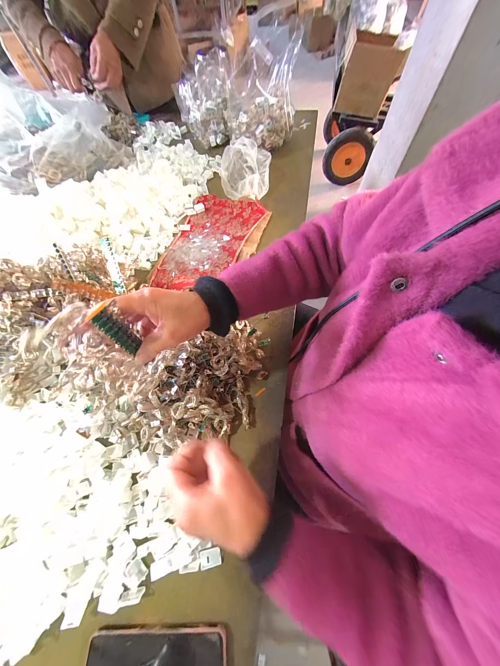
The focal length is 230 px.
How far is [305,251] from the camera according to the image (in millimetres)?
312

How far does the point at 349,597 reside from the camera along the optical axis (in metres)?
0.205

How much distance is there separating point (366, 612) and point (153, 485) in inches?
11.12

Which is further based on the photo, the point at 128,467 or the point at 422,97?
the point at 422,97

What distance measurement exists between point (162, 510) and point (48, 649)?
0.188 metres

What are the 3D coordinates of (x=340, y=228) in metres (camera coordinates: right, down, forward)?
(0.121, -0.139, 0.301)

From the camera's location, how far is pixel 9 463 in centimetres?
34.4

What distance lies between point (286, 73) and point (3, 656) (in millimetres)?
1222

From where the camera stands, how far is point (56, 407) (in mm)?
394

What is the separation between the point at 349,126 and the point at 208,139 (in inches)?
48.22

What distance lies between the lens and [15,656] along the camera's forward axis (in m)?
0.272

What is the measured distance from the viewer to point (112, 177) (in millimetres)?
570

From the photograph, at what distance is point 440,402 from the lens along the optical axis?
0.159m

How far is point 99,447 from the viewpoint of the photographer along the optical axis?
0.359m

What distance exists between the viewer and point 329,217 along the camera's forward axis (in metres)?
0.316

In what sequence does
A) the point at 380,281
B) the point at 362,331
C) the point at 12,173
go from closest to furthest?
the point at 380,281 < the point at 362,331 < the point at 12,173

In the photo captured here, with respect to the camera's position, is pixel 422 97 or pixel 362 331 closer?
pixel 362 331

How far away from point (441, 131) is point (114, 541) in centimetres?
149.1

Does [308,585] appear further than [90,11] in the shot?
No

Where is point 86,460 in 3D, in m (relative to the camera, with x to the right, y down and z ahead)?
(-0.254, 0.198, 0.350)

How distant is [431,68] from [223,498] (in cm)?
138.9

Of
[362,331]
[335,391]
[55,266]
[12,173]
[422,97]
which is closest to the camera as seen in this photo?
[362,331]

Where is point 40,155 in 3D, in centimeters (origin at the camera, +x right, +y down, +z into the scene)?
(-49.7, -42.2, 52.3)
